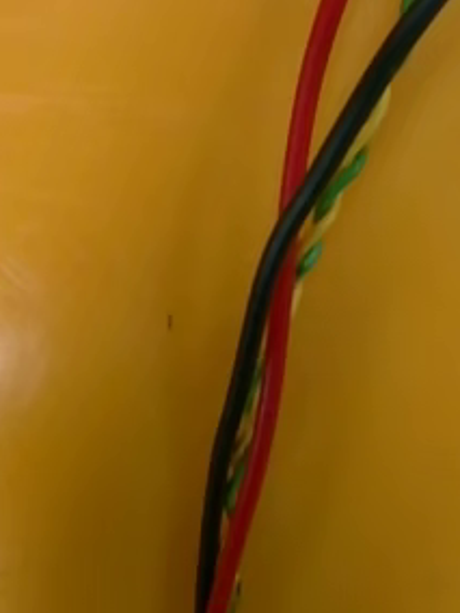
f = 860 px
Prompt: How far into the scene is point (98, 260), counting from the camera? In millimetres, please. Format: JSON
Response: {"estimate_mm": 78}

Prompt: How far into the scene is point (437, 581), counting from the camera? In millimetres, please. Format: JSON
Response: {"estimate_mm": 87}

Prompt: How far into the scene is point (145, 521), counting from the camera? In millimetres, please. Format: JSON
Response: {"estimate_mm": 85}

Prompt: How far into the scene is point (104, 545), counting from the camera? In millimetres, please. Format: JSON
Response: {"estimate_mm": 86}

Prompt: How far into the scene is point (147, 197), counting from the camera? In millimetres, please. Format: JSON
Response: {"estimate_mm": 76}

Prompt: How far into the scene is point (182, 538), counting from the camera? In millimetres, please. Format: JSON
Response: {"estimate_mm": 86}

